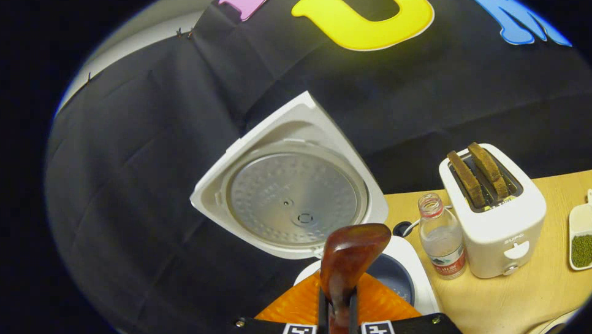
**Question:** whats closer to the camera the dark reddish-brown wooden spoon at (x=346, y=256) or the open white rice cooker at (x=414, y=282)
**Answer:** The dark reddish-brown wooden spoon

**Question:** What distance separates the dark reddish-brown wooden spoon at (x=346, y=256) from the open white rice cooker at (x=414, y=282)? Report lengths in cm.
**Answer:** 17 centimeters

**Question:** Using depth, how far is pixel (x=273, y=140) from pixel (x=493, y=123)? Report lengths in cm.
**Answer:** 48 centimeters

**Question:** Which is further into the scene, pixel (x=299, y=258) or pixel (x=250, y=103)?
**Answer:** Pixel (x=250, y=103)

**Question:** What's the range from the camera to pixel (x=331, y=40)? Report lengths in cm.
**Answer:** 41 centimeters

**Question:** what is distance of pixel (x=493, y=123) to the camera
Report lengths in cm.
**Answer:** 27 centimeters

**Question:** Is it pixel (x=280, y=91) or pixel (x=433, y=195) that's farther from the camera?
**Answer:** Pixel (x=280, y=91)

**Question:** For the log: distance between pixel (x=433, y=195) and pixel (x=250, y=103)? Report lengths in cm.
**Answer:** 72 centimeters

